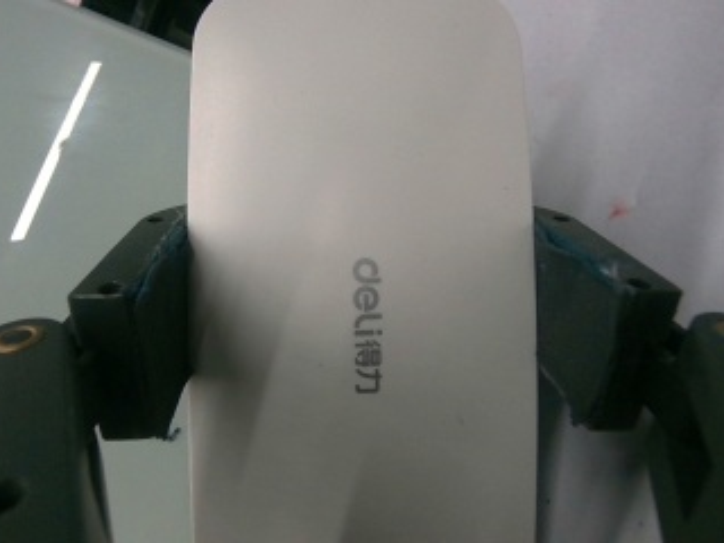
### What's the distance between point (451, 494) and the white plastic whiteboard eraser near (358, 261) in cm? Answer in JSON.
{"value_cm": 4.5}

### Is the separation between the white plastic whiteboard eraser near (358, 261) and the camera under 5.7 cm? Answer in JSON.
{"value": false}

### Work out how far point (365, 365) is from the camera's viewpoint. I need it in cm. Answer in JSON.
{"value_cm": 8.8}

### Report the depth value at point (222, 254). I need it in cm. Answer in JSON.
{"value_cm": 8.8}

### i need the depth for point (451, 494)
I need it in cm. Answer in JSON.
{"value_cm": 8.9}

### Compute the norm of the vector from point (421, 345) to point (437, 78). I need it in cm. Answer in JSON.
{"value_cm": 4.8}

